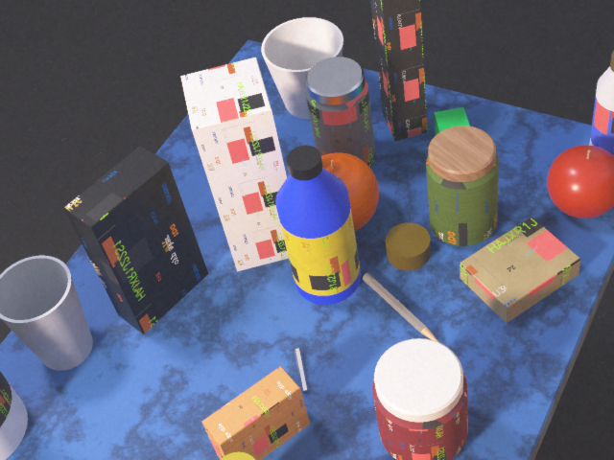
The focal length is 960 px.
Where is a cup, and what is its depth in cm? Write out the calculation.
Position in the image: (299, 54)
Endpoints: (279, 92), (318, 19)
Apparent size = sqrt((318 - 279)^2 + (92 - 19)^2) = 83 px
True size ≈ 9.6 cm
Distance = focal length * true size / apparent size = 960 * 9.6 / 83 = 111.0 cm
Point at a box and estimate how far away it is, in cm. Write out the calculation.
Position in the image: (259, 418)
Endpoints: (216, 451), (300, 391)
Apparent size = sqrt((300 - 216)^2 + (451 - 391)^2) = 103 px
True size ≈ 8.7 cm
Distance = focal length * true size / apparent size = 960 * 8.7 / 103 = 81.1 cm
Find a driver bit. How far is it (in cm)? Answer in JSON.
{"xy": [301, 371], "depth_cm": 88.5}
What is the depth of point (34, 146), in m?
2.057
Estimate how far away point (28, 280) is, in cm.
90.7
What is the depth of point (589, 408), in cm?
149.4
